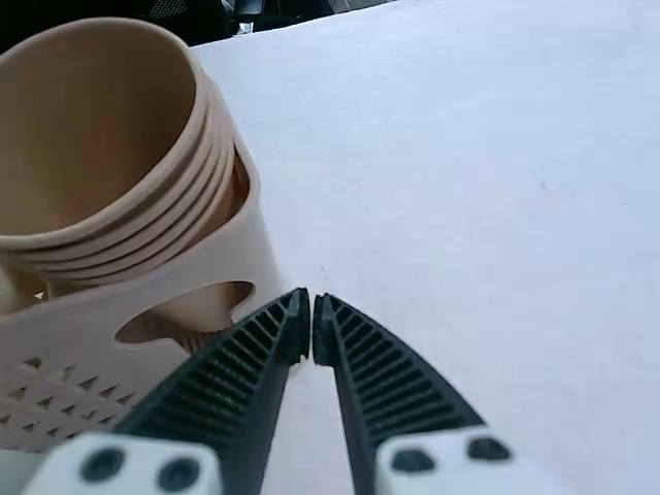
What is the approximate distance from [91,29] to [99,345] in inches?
3.89

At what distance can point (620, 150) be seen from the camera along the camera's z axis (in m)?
0.33

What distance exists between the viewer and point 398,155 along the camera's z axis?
345 mm

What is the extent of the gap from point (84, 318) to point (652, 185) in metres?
0.34

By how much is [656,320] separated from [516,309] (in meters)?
0.08

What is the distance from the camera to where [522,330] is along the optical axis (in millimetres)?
271

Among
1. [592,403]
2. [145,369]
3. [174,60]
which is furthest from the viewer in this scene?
[592,403]

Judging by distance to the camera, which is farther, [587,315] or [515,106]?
[515,106]

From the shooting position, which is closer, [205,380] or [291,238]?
[205,380]

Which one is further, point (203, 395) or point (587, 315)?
point (587, 315)

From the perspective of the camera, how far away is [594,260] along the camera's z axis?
28.9cm

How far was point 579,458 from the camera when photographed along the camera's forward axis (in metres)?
0.24

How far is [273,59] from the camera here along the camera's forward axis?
41.0 centimetres

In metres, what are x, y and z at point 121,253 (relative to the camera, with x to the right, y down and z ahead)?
(-0.051, 0.003, 0.119)

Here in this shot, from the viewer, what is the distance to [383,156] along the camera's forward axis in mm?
345

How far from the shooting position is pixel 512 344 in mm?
267

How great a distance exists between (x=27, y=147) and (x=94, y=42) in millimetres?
41

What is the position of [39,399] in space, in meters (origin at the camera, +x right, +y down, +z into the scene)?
(-0.104, 0.058, 0.172)

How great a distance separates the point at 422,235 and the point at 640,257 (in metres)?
0.13

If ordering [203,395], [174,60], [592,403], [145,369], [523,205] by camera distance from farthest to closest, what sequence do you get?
[523,205] → [592,403] → [145,369] → [174,60] → [203,395]

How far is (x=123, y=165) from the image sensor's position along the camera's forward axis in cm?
17.4

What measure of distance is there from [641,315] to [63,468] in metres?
0.30

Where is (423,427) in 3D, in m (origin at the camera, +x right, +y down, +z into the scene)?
(0.018, 0.034, 0.085)
